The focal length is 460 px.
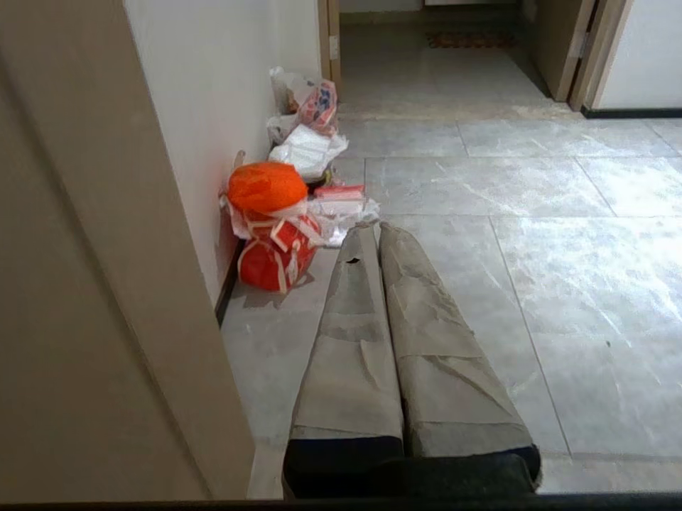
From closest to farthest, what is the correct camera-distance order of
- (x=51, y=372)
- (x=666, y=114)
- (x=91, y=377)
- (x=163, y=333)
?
(x=51, y=372), (x=91, y=377), (x=163, y=333), (x=666, y=114)

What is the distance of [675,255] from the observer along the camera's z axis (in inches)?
52.11

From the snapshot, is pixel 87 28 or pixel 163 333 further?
pixel 163 333

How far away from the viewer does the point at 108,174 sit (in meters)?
0.322

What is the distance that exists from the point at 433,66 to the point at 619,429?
7.608 ft

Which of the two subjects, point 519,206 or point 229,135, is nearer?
point 229,135

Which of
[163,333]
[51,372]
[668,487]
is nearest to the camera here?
[51,372]

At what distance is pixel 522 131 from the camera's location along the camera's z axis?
198.8 centimetres

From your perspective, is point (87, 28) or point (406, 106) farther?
point (406, 106)

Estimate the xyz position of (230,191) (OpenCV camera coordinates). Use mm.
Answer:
(-268, -154, 1128)

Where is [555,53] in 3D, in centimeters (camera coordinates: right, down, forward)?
(104.2, -98.3, 227.0)

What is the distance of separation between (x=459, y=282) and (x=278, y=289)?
0.487m

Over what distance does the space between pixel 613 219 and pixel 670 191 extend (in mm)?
309

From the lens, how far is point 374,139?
1966 mm

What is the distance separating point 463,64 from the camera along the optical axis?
2.728 m

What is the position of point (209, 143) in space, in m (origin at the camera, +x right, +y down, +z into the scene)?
(-0.308, -0.262, 1.090)

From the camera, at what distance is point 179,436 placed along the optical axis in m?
0.438

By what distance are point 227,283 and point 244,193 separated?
263 millimetres

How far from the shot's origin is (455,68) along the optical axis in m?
2.686

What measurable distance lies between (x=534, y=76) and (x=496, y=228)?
1.518 meters

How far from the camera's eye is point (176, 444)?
427 millimetres

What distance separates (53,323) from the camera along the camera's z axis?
9.66 inches

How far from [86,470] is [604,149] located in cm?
204.1
